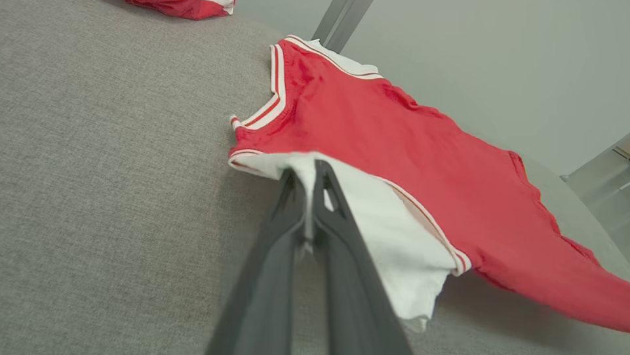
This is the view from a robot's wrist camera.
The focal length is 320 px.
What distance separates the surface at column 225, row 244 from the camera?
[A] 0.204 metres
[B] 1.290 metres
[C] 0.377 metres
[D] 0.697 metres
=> [A] 0.204 metres
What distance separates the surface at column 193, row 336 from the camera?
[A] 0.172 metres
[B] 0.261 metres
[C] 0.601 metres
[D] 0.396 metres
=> [A] 0.172 metres
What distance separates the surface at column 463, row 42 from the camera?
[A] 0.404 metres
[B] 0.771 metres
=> [B] 0.771 metres
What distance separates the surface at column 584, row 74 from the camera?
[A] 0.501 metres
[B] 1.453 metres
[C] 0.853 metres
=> [C] 0.853 metres
